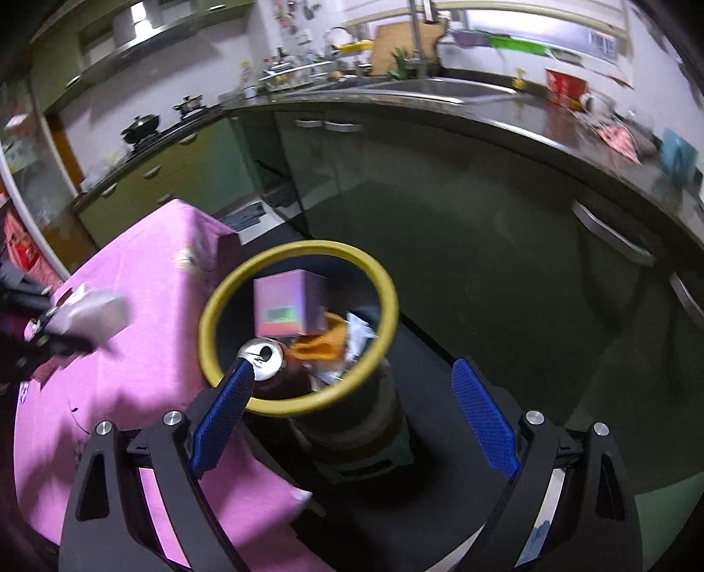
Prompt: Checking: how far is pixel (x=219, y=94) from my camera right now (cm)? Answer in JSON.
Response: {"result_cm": 165.0}

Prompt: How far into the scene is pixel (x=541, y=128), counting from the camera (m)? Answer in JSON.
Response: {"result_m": 0.287}

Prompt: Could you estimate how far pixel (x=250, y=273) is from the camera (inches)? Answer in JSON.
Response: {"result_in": 14.1}

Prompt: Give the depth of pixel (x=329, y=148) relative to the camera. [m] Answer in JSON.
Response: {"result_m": 0.722}

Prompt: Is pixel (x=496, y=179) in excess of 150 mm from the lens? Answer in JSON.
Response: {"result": true}

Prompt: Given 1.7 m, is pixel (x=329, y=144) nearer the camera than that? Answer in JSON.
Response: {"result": true}

